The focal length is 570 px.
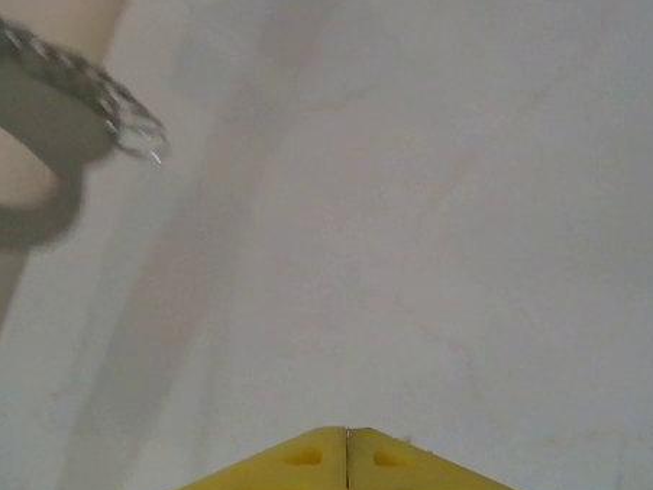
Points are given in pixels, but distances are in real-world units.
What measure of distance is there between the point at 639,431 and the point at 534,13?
0.237 meters

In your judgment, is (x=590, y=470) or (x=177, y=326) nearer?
(x=590, y=470)

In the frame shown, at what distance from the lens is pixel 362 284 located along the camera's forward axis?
0.344 meters

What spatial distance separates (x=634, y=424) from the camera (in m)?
0.227

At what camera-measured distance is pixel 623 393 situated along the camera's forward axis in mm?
234

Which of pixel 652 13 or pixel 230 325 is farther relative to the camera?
pixel 230 325

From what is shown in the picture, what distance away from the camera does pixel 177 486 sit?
15.29 inches

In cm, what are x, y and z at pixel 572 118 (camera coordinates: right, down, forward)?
(12.8, -6.6, 29.2)

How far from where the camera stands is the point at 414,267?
324 mm

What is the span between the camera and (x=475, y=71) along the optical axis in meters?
0.344

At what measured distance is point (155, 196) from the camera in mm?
539

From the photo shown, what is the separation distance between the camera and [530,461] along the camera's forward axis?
0.248m

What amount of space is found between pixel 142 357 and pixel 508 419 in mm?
310

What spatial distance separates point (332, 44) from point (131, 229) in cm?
25.9

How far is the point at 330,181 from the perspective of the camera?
1.291 ft

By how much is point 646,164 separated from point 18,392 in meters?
0.599

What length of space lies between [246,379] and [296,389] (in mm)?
46

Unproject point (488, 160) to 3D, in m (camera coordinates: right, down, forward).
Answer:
(0.091, -0.047, 0.317)

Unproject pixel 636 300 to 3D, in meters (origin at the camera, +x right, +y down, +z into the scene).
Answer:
(0.135, 0.024, 0.243)

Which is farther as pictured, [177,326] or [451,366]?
[177,326]

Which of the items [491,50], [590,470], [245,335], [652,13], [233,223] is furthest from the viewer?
[233,223]

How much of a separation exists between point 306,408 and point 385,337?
67 mm

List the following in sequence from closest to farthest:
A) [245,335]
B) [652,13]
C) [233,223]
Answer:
[652,13] → [245,335] → [233,223]
